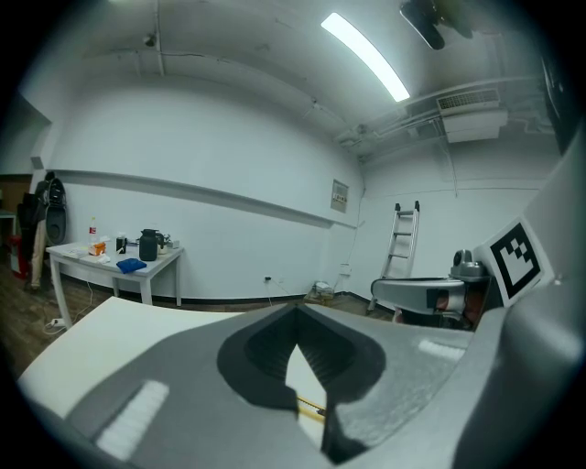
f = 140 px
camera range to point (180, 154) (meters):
1.17
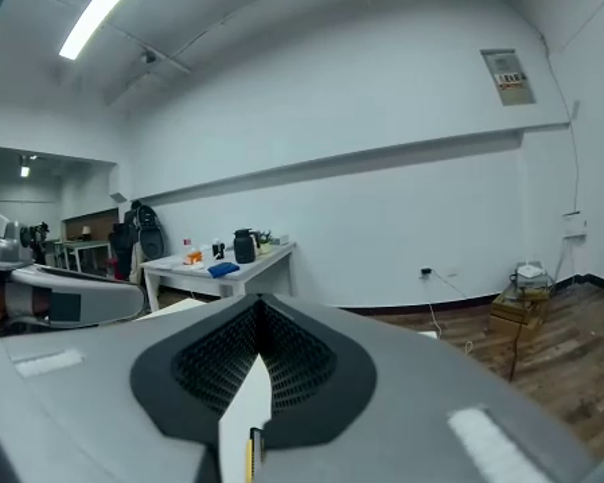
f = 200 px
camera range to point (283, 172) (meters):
1.83
